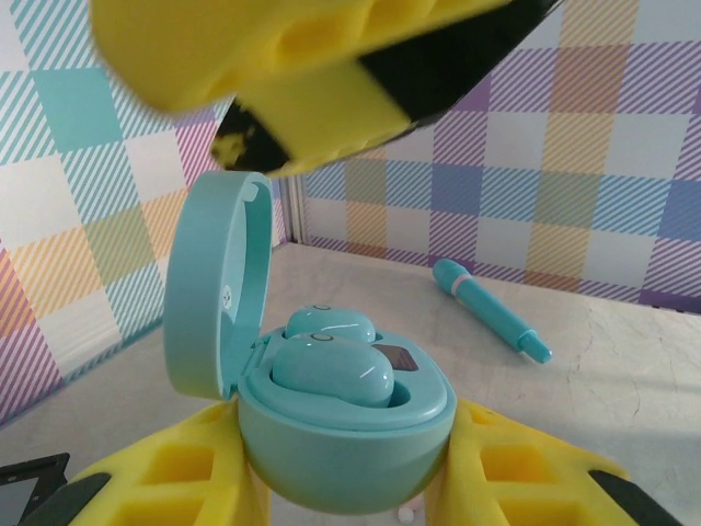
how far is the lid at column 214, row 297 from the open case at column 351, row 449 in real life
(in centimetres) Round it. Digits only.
3
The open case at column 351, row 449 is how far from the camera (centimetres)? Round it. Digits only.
6
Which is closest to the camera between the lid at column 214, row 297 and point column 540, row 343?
lid at column 214, row 297
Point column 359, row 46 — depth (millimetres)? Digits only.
63
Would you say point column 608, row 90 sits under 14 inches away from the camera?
No.
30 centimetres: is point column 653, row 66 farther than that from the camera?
Yes.
